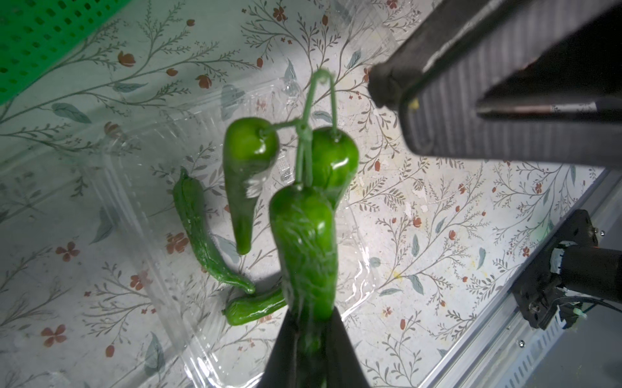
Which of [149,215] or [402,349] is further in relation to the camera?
[402,349]

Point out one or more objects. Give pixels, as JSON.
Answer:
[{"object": "clear container", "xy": [141, 207]}]

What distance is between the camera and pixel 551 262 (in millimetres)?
313

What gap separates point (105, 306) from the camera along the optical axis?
6.36 inches

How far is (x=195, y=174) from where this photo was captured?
0.600ft

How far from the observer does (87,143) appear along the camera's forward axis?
16.0 cm

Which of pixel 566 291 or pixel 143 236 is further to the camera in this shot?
pixel 566 291

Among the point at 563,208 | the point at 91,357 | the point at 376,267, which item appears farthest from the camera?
the point at 563,208

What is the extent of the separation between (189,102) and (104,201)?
0.095 m

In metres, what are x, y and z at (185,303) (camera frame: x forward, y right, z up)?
(0.178, -0.102, -0.084)

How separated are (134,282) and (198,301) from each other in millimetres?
49

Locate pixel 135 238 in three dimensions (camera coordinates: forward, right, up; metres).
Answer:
(0.169, -0.135, -0.032)

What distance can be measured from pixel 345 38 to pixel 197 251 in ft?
0.788

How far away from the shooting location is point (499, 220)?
0.979ft

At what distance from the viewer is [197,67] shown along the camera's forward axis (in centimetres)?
18.5

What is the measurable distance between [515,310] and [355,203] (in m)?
0.291

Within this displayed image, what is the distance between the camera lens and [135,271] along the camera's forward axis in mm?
168

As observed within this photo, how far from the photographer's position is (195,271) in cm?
18.1
